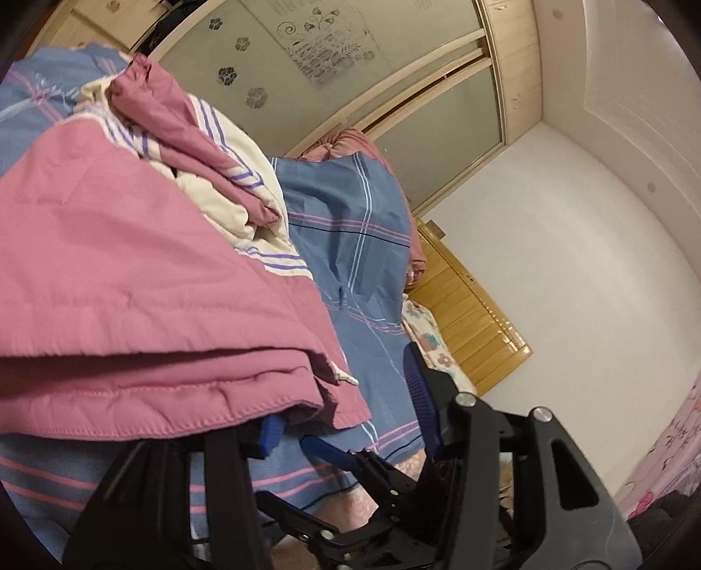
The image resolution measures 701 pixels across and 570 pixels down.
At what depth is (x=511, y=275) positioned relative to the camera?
5.002ft

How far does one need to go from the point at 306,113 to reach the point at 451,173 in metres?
1.20

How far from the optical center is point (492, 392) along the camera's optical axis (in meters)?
1.34

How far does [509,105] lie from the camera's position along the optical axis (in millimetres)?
1442

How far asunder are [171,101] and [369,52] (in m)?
1.01

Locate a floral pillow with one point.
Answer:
[430, 347]

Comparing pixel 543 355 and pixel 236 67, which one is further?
pixel 543 355

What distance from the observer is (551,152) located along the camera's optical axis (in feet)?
5.25

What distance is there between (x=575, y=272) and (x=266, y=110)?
6.448 feet

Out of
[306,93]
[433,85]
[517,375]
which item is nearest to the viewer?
[306,93]

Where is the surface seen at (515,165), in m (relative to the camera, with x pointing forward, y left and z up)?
(1.721, -1.319, 0.927)

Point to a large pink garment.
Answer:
[132, 285]

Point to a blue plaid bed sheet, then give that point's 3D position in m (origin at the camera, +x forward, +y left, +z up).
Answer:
(351,228), at (0.834, 0.000, 0.164)

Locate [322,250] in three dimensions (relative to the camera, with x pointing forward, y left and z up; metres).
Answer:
(0.825, 0.089, 0.095)

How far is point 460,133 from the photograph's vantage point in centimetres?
149.6

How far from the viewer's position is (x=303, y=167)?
910 mm

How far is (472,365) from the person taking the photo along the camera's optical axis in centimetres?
133.3

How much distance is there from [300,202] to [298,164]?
0.689 feet

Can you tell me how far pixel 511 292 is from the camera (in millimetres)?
1495

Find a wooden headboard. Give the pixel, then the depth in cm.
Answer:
(473, 316), 143.1 cm

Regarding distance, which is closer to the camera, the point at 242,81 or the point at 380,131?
the point at 242,81
